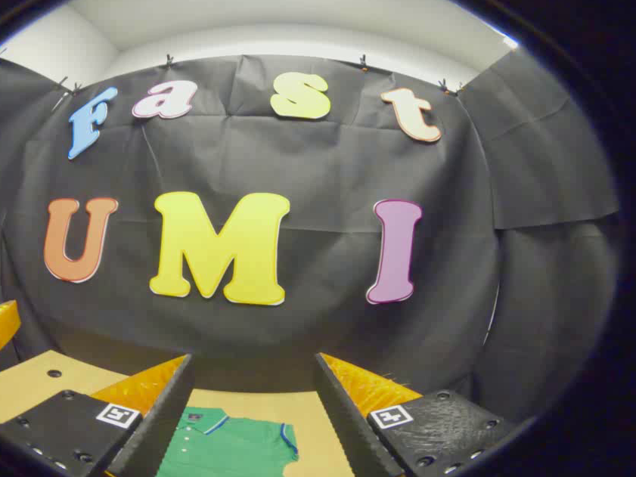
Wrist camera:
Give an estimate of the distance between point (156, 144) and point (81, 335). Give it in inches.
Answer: About 28.2 inches.
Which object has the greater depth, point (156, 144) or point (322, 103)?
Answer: Point (322, 103).
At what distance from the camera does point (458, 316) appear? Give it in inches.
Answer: About 25.9 inches.
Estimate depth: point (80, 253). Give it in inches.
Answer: About 17.1 inches.
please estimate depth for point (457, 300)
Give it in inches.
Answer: About 26.1 inches.
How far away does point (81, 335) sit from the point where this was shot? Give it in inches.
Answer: About 15.5 inches.
